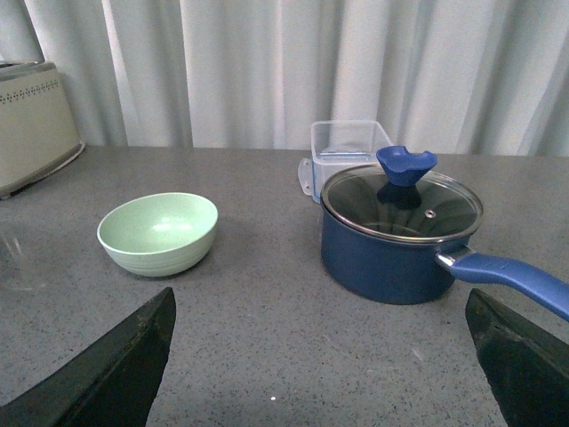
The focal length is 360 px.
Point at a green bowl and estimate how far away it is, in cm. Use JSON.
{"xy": [156, 235], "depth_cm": 46.1}
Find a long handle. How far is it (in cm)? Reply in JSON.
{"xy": [468, 266], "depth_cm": 30.0}
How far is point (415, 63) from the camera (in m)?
0.682
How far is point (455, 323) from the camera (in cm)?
34.5
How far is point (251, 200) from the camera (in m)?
0.567
